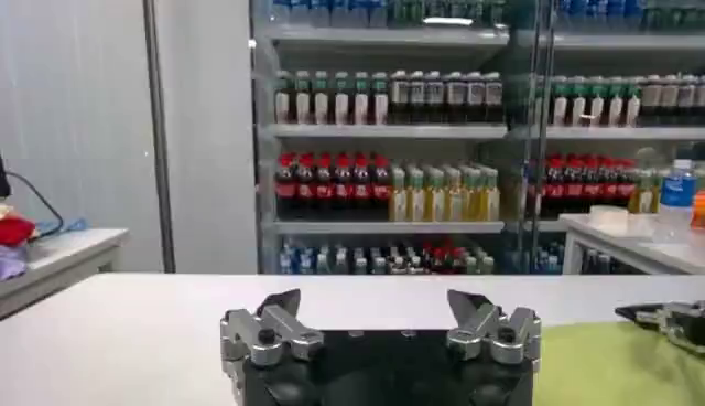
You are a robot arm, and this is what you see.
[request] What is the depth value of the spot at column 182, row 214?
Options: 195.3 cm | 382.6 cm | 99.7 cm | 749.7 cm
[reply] 195.3 cm
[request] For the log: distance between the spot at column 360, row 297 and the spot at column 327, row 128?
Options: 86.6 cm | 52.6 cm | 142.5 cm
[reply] 86.6 cm
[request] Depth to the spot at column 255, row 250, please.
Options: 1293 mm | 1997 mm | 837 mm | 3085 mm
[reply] 1997 mm
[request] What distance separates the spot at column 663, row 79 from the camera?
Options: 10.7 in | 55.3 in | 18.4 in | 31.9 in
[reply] 55.3 in
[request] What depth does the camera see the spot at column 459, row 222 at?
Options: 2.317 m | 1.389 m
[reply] 1.389 m
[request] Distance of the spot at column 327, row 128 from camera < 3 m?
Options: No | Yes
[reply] Yes
